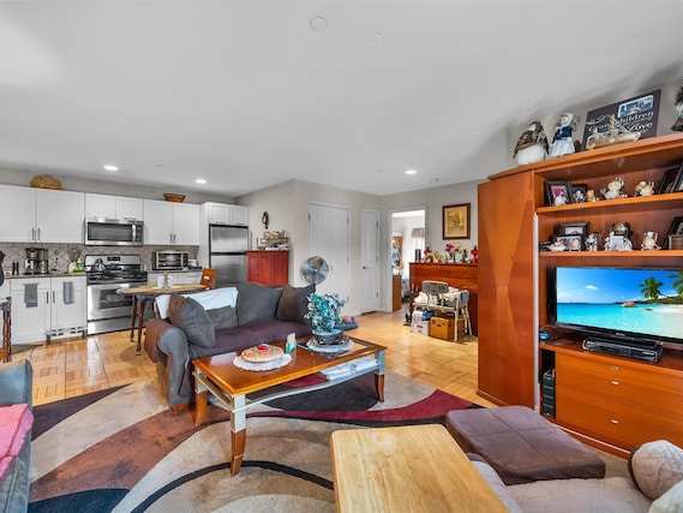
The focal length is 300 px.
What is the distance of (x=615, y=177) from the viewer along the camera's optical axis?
2161mm

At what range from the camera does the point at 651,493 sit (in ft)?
3.26

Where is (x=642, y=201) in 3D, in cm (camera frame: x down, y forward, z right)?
(-33, 178, 179)

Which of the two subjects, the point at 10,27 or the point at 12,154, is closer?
the point at 10,27

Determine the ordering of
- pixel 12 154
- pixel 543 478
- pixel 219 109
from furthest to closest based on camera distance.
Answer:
pixel 12 154, pixel 219 109, pixel 543 478

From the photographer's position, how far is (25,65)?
6.37 feet

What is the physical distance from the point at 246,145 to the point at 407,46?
2181mm

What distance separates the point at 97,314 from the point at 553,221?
224 inches

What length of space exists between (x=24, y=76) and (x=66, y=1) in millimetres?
1016

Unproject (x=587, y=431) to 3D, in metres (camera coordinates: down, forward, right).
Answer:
(1.13, 1.95, 1.60)

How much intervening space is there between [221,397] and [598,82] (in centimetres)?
319

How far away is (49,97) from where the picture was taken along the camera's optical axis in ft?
7.68

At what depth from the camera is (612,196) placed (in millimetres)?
2001

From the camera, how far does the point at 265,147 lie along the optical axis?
11.2 ft

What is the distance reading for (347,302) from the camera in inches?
225

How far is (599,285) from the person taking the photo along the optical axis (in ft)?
6.74

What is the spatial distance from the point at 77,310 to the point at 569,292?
578 cm

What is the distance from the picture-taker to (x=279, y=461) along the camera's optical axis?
175cm

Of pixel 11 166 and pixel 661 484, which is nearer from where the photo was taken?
pixel 661 484

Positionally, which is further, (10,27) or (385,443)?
(10,27)

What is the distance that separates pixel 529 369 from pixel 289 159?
3324 mm

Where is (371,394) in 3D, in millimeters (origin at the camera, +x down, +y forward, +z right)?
(1171, 2583, 256)

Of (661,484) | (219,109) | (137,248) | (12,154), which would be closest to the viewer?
(661,484)
